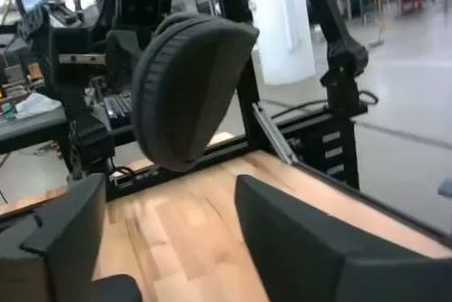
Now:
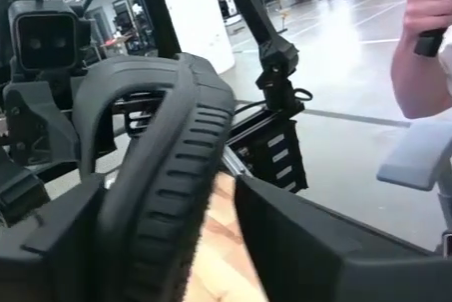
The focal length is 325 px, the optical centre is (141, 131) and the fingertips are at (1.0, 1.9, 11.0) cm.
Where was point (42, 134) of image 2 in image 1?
[126, 68]
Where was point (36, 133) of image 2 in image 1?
[122, 68]
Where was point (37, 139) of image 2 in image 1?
[122, 71]
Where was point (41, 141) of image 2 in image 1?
[125, 72]
